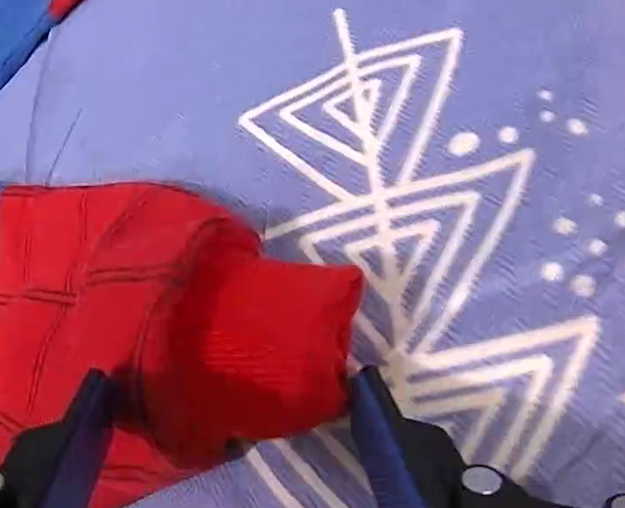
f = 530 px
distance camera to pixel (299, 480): 12.1 cm
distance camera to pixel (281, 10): 20.0 cm
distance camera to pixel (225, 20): 21.6 cm
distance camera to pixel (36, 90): 29.1 cm
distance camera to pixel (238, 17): 21.2 cm
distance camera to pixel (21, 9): 32.8 cm
